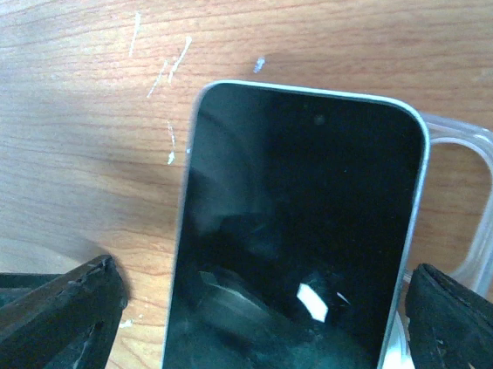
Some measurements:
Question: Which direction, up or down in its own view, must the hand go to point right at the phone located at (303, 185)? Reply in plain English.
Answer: Move up in the image.

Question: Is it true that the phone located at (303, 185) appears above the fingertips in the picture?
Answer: Yes.

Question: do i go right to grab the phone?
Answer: yes

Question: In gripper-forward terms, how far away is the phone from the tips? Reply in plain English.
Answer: About 1.7 cm, forward only.

